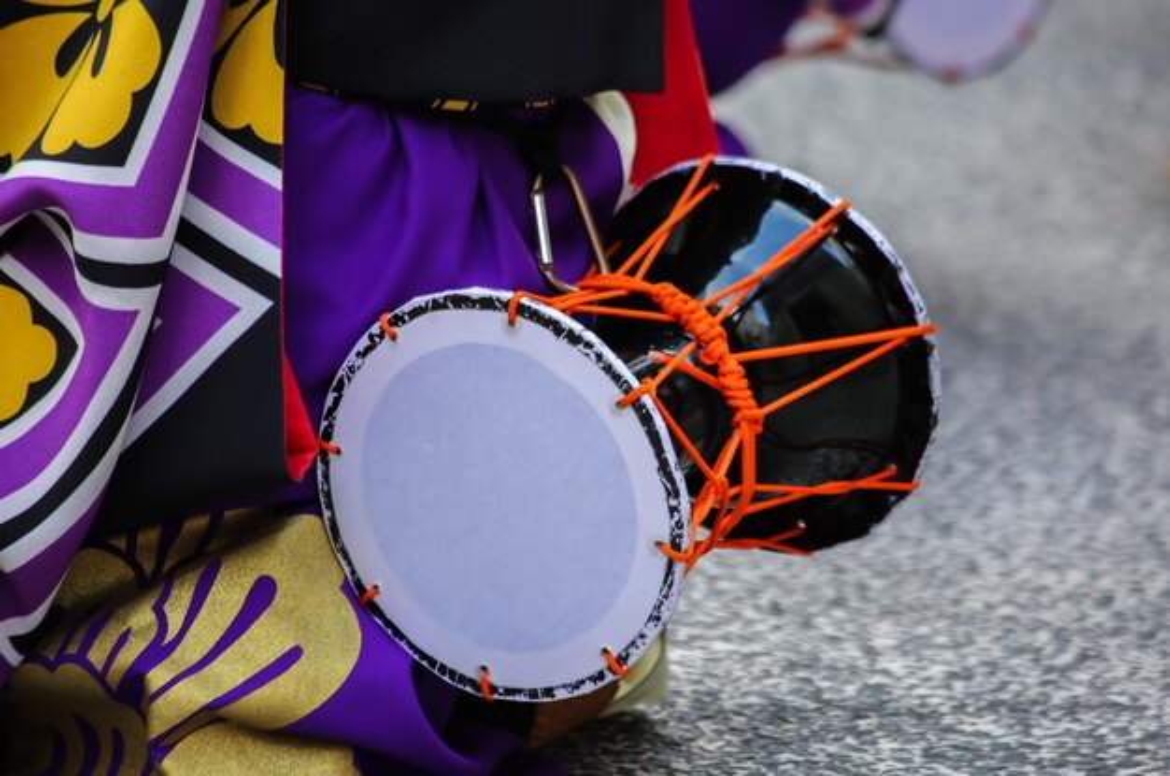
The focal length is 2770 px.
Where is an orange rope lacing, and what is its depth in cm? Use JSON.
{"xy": [726, 374], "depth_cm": 150.7}
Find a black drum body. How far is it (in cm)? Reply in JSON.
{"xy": [787, 318], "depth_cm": 155.7}
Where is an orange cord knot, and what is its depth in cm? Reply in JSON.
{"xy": [713, 352], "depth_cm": 151.0}
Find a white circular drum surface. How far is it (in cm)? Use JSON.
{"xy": [503, 496], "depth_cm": 149.8}
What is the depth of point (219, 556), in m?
1.511
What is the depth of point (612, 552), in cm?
148.2
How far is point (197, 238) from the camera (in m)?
1.469
